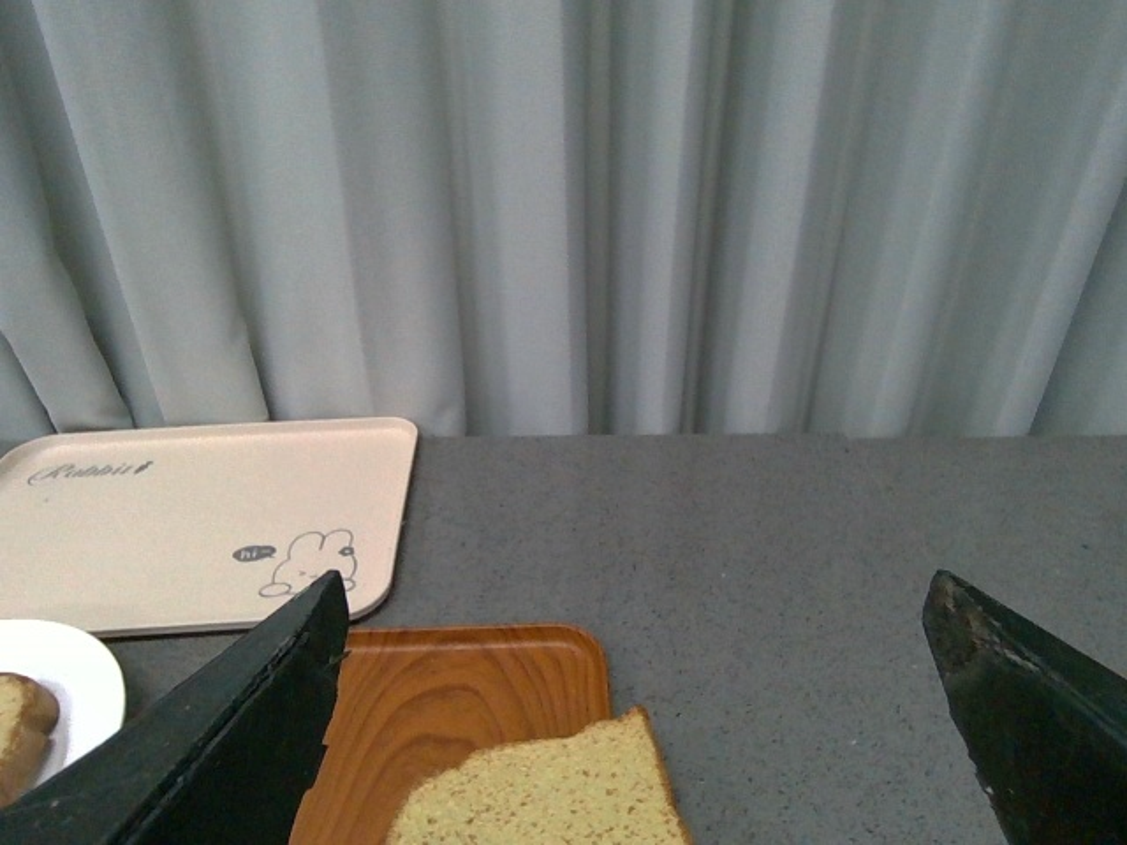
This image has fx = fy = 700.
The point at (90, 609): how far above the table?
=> ~0.000 metres
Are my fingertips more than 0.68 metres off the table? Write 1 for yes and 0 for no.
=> 0
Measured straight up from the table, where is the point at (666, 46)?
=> ~0.340 metres
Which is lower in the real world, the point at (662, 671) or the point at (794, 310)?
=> the point at (662, 671)
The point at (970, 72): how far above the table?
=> ~0.322 metres
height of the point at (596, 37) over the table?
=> ~0.347 metres
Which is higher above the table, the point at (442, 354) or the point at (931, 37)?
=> the point at (931, 37)
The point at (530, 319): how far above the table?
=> ~0.120 metres
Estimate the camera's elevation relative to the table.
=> ~0.351 metres
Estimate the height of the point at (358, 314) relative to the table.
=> ~0.131 metres
